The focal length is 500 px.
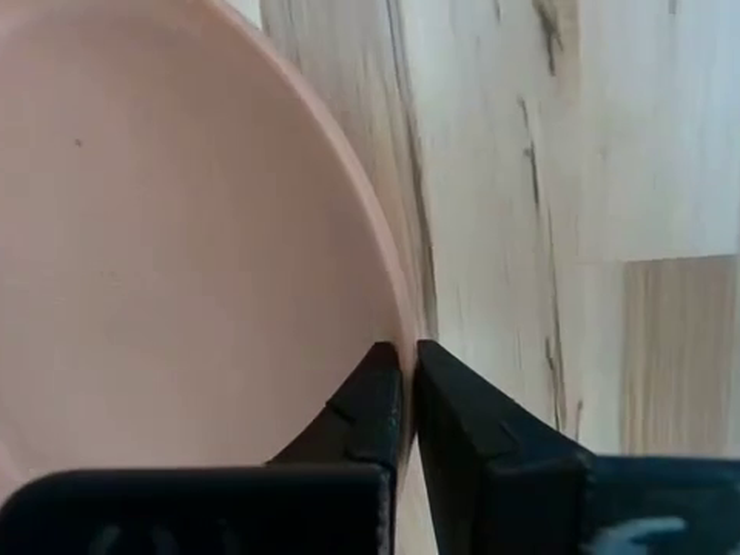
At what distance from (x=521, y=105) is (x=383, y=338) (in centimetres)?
7.9

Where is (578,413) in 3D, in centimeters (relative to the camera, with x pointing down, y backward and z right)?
(4.4, -16.2, 6.8)

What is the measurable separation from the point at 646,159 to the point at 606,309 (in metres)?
0.045

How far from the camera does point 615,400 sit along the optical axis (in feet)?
0.526

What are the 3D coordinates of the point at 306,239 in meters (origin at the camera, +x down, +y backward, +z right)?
(-0.010, -0.132, -0.017)

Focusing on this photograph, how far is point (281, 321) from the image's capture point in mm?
138

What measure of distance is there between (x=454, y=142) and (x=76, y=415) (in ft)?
0.491

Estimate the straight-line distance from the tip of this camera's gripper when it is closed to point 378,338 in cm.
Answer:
1.6

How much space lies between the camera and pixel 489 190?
0.150m

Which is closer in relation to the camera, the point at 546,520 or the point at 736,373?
the point at 546,520

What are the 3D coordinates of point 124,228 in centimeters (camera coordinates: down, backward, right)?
(-1.5, -14.8, -7.4)

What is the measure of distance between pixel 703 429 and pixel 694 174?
0.264 feet

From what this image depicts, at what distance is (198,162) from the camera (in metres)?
0.137

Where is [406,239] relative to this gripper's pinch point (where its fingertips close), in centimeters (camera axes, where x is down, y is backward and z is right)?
(-3.0, -4.6, 0.3)

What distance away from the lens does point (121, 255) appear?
0.151m

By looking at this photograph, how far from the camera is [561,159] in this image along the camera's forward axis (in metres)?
0.146

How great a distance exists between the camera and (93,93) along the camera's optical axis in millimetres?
137

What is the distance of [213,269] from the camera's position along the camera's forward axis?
144mm

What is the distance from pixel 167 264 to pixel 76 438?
2.74 inches

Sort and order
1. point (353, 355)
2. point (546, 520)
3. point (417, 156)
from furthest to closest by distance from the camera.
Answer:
point (417, 156) > point (353, 355) > point (546, 520)

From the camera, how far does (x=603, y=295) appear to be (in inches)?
6.05

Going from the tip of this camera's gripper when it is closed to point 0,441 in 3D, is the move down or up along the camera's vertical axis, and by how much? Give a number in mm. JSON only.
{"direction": "down", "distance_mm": 37}

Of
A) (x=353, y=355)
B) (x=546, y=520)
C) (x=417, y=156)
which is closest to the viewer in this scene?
(x=546, y=520)

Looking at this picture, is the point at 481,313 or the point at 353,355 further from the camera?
the point at 481,313

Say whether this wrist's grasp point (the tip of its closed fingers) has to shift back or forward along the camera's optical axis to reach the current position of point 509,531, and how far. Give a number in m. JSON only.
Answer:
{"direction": "back", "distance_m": 0.054}

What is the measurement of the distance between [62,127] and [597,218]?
159 mm
